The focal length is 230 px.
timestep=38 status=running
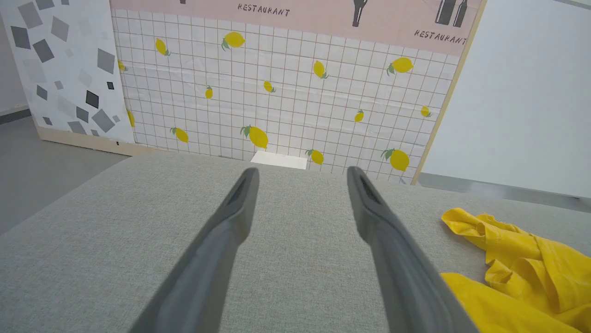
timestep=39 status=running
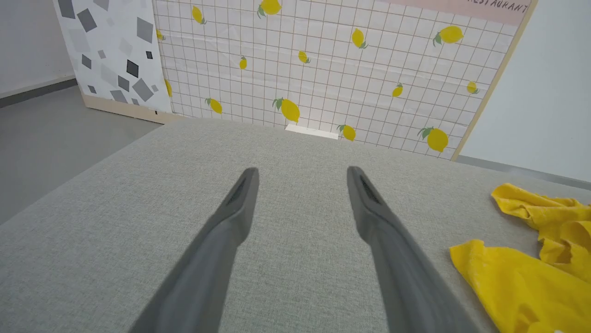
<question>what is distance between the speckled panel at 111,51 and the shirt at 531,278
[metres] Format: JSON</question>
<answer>{"estimate_m": 1.375}</answer>
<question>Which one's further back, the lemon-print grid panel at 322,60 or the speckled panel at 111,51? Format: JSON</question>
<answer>{"estimate": "speckled panel"}</answer>
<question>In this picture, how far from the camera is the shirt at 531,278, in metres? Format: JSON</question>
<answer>{"estimate_m": 0.182}</answer>
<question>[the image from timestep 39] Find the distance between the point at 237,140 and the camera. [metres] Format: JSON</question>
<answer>{"estimate_m": 0.376}</answer>
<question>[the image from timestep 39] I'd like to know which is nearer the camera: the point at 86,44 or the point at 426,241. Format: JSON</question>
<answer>{"estimate": "point at 426,241"}</answer>
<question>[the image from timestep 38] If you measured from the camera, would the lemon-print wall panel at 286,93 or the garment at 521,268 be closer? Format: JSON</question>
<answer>{"estimate": "garment"}</answer>
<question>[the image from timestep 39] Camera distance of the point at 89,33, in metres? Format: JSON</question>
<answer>{"estimate_m": 0.918}</answer>
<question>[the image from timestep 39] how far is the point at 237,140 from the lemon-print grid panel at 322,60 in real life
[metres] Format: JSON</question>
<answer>{"estimate_m": 0.563}</answer>
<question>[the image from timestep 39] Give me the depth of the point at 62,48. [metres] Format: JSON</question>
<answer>{"estimate_m": 1.245}</answer>
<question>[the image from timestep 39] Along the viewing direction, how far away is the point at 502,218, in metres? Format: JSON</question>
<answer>{"estimate_m": 0.268}</answer>
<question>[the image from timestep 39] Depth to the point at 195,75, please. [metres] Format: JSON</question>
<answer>{"estimate_m": 0.928}</answer>
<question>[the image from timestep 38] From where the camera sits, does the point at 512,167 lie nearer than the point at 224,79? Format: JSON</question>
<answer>{"estimate": false}</answer>
